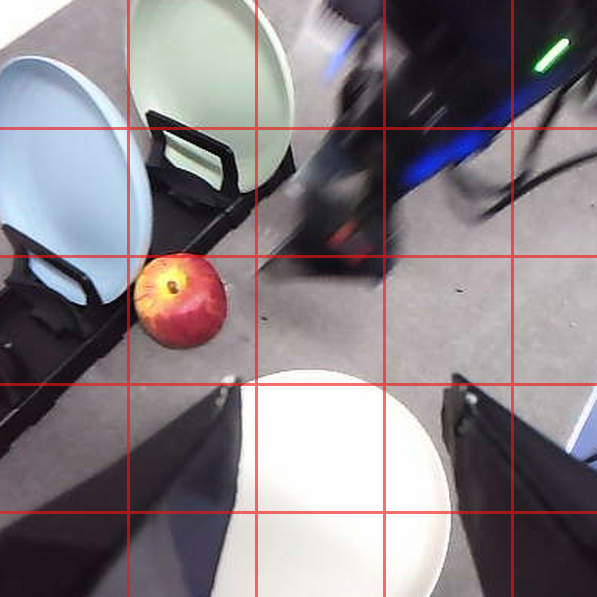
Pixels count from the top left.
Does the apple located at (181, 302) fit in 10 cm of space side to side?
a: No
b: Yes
b
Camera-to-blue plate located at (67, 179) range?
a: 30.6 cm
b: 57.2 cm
b
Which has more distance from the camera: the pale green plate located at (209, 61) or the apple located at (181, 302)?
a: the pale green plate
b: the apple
a
